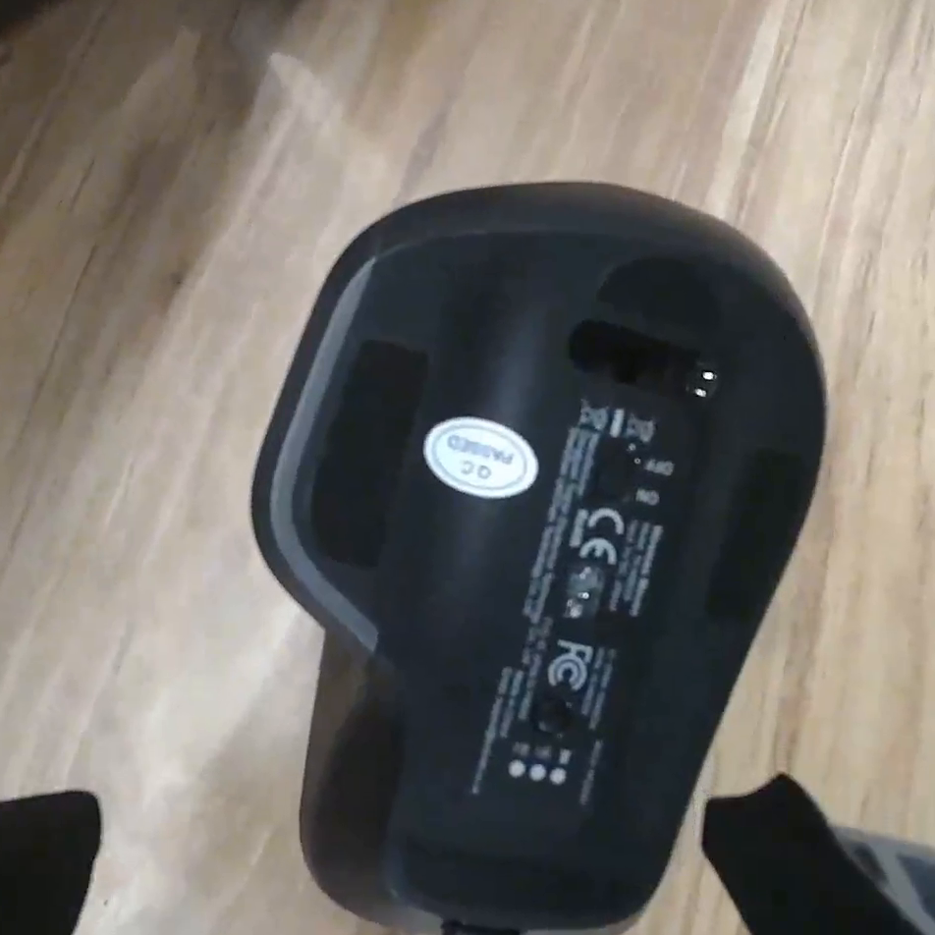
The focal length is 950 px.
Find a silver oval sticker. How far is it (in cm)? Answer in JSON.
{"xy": [475, 457], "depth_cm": 13.0}
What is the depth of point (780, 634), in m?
0.17
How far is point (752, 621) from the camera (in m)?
0.14
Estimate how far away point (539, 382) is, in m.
0.13
